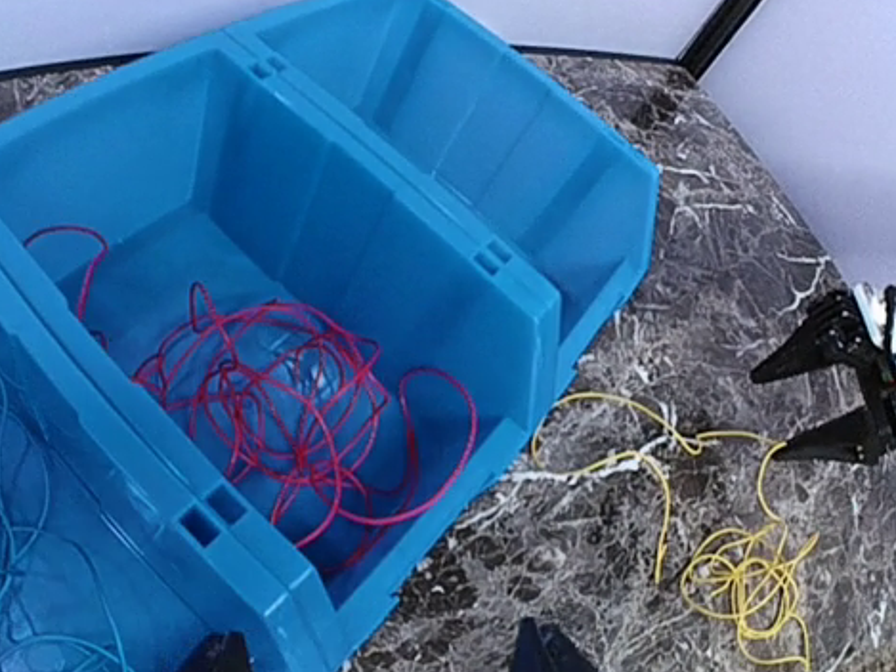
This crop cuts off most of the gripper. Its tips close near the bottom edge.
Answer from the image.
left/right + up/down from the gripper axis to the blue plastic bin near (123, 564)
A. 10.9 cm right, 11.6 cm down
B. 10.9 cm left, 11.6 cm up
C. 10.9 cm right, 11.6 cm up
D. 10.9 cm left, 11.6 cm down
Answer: D.
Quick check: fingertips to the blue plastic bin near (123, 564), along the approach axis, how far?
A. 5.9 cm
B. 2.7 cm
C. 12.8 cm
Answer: C.
